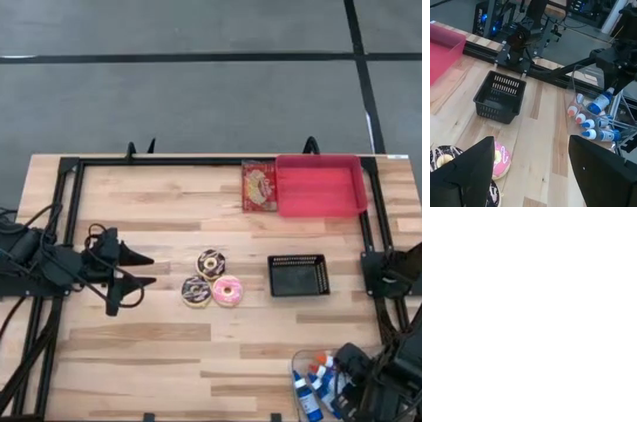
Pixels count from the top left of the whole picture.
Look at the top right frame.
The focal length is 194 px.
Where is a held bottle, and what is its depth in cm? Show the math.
Position in the image: (600, 101)
Endpoints: (590, 111), (613, 92)
Size in pixels = √((613 − 590)² + (111 − 92)²) = 30 px
True size ≈ 7.9 cm
Depth = focal length × true size ÷ size in pixels = 194 × 7.9 ÷ 30 = 51.1 cm
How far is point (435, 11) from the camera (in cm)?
315.2
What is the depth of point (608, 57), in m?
0.463
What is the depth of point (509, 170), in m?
0.406
